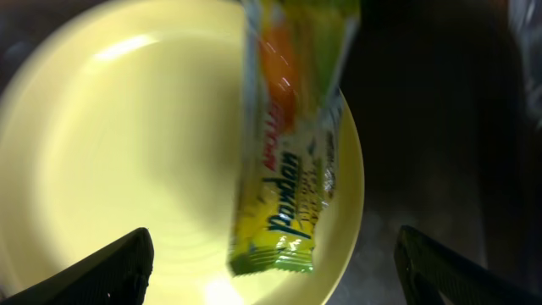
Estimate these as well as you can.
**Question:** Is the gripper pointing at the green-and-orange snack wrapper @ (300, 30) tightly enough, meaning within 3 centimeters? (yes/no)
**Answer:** no

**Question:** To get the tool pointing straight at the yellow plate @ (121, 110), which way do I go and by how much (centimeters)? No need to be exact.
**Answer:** To center the yellow plate on the tool axis, the gripper moves 8 centimeters left and 3 centimeters up.

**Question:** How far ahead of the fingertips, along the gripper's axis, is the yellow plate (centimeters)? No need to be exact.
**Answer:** In the pointing direction, the distance still to close between the jaws and the yellow plate is 8 centimeters.

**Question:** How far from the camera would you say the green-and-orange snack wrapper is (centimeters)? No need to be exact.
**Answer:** The z-distance from the camera to the green-and-orange snack wrapper is 12 centimeters.

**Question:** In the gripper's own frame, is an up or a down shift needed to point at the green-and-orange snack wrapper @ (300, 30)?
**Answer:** In the gripper's own frame, the vertical direction toward the green-and-orange snack wrapper @ (300, 30) is up.

